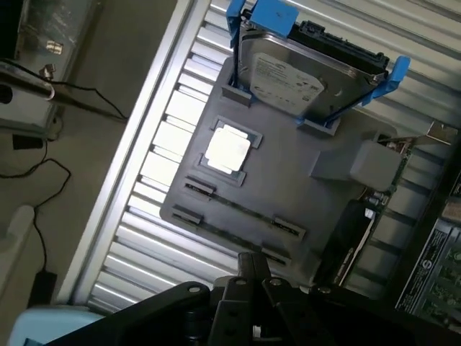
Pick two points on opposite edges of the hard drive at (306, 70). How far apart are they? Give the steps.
True size: about 9.8 cm
Opposite edges: (239, 41), (363, 96)
Apparent size = sqrt((363 - 239)^2 + (96 - 41)^2) = 136 px
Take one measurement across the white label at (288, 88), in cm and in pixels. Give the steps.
True size: about 5.9 cm
Opposite edges: (252, 72), (314, 100)
Apparent size = sqrt((314 - 252)^2 + (100 - 72)^2) = 68 px
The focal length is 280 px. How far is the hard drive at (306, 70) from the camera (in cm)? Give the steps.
Distance = focal length * true size / apparent size = 280 * 9.8 / 136 = 20.2 cm
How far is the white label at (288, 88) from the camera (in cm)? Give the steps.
Distance = focal length * true size / apparent size = 280 * 5.9 / 68 = 24.3 cm
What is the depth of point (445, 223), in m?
0.312
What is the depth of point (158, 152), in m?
0.346
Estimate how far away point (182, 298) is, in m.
0.095
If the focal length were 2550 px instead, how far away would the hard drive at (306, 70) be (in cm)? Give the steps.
Distance = focal length * true size / apparent size = 2550 * 9.8 / 136 = 183.8 cm
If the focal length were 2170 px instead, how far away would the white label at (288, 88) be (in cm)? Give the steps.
Distance = focal length * true size / apparent size = 2170 * 5.9 / 68 = 188.3 cm
